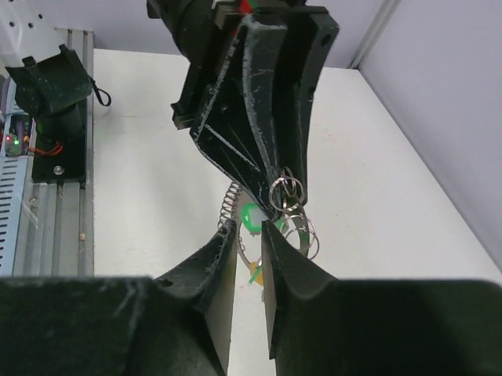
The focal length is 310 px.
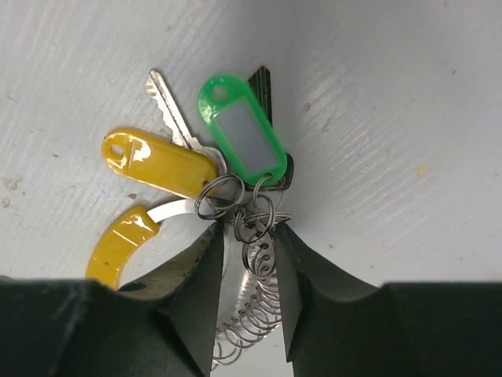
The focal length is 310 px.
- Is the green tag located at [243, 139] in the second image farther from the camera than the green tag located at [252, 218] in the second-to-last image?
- No
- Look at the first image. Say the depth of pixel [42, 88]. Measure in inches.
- 14.8 inches
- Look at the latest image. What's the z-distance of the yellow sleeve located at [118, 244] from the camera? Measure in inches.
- 6.0 inches
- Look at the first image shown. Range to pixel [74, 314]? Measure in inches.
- 1.2 inches
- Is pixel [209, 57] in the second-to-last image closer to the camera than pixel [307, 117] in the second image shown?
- No
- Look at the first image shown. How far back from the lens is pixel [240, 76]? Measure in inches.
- 6.9 inches
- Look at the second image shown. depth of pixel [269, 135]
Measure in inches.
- 4.7 inches
